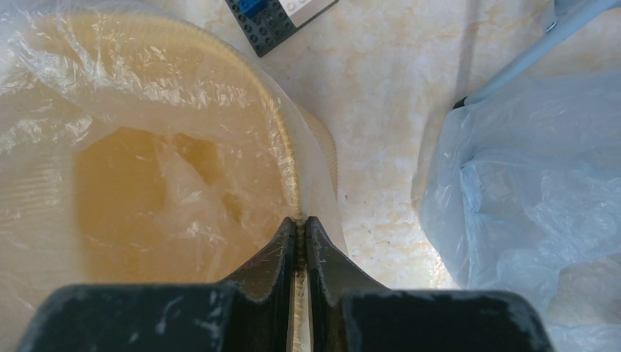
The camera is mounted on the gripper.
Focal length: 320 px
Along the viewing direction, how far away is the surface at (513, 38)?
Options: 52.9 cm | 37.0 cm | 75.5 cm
37.0 cm
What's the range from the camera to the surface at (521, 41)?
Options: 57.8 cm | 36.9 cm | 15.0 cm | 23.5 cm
36.9 cm
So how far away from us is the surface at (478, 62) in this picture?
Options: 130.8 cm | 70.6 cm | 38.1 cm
38.1 cm
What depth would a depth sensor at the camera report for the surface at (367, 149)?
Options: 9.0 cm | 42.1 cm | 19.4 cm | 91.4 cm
42.1 cm
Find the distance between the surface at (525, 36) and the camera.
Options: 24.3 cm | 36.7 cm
36.7 cm
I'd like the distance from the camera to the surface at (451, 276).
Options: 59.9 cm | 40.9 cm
40.9 cm
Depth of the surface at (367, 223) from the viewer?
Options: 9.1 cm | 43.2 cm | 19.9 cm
43.2 cm
